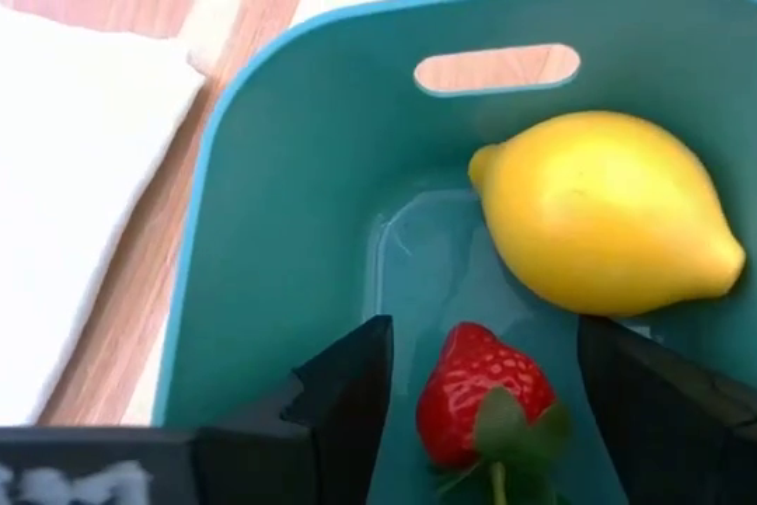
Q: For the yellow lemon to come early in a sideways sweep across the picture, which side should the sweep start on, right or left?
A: Right
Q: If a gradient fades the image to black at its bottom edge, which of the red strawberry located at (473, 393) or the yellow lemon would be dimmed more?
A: The red strawberry
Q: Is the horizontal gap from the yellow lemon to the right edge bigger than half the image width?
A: No
